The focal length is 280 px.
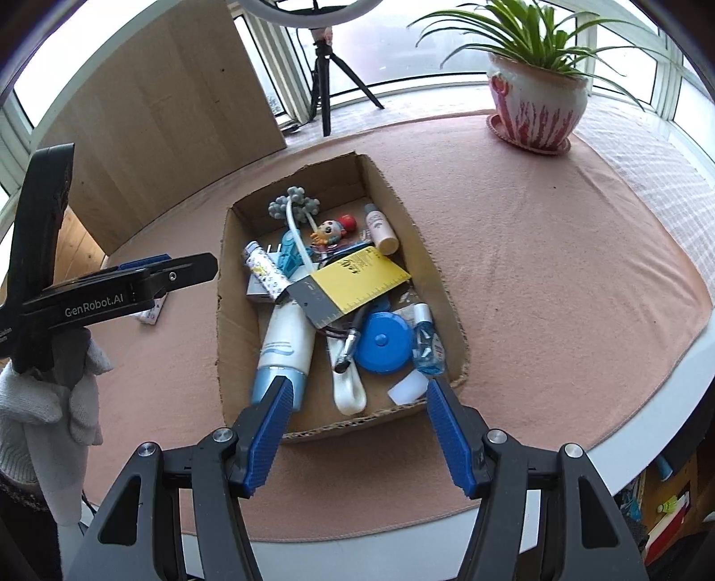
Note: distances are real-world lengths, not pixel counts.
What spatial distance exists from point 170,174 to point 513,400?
25.94 inches

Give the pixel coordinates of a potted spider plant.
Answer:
[536, 94]

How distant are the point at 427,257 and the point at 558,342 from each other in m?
0.144

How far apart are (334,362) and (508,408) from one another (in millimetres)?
144

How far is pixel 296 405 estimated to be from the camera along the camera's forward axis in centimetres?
18.8

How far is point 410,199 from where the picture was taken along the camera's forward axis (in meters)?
0.307

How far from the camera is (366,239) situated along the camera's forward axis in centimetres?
28.2

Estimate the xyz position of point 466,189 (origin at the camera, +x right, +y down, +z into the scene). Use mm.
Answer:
(133, -148, 297)

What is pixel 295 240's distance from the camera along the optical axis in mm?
241

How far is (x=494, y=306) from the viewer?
225mm

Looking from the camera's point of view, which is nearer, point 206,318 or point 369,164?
point 369,164

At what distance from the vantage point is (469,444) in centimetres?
7.0

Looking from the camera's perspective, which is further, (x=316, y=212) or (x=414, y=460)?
(x=316, y=212)

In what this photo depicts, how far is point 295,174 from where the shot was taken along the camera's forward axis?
0.902 feet

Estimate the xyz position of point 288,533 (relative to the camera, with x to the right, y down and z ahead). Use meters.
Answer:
(-0.060, 0.190, 0.172)

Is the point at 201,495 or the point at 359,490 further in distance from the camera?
the point at 359,490

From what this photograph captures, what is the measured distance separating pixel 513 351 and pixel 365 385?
0.417 ft

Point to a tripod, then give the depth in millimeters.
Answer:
[326, 85], 369 millimeters

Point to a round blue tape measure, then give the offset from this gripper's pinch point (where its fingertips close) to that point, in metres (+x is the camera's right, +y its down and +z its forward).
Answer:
(384, 342), offset (0.018, -0.012, 0.080)

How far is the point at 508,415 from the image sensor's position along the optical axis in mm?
182
